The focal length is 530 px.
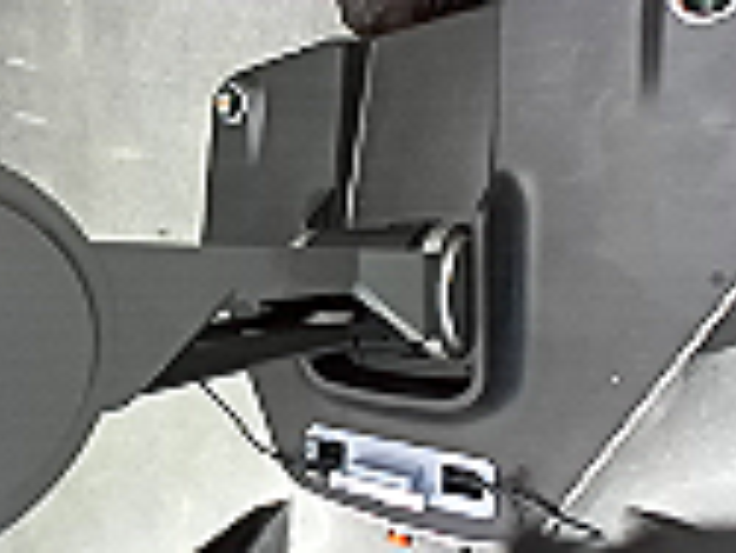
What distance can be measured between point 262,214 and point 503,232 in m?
0.329

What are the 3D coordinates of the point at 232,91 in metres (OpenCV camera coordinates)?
(-0.177, -0.244, 0.704)

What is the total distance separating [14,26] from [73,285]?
180.6 cm

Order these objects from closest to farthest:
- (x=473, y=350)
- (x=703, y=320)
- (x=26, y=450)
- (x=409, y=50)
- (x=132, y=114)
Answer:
(x=26, y=450)
(x=703, y=320)
(x=473, y=350)
(x=409, y=50)
(x=132, y=114)

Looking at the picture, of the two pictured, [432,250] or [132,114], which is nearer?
[432,250]

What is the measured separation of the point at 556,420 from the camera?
444mm

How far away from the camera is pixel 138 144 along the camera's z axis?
1.285 metres

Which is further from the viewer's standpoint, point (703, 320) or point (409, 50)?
point (409, 50)

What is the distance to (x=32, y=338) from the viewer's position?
7.59 inches

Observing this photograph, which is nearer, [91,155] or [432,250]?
[432,250]

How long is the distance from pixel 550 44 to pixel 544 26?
0.062ft

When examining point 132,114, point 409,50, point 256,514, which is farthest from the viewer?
point 132,114

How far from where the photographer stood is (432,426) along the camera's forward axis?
512 millimetres

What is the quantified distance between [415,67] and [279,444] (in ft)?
1.550

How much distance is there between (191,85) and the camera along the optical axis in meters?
1.163

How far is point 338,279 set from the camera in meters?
0.365

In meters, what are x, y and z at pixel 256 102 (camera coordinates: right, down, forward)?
(-0.145, -0.226, 0.696)

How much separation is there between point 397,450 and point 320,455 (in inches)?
4.13

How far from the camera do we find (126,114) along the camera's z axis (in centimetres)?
130.5

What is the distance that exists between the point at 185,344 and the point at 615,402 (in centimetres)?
33.4

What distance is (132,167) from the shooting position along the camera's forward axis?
1307 millimetres

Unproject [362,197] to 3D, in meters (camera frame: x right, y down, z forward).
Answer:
(-0.007, -0.094, 0.628)

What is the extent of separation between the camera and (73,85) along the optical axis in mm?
1423
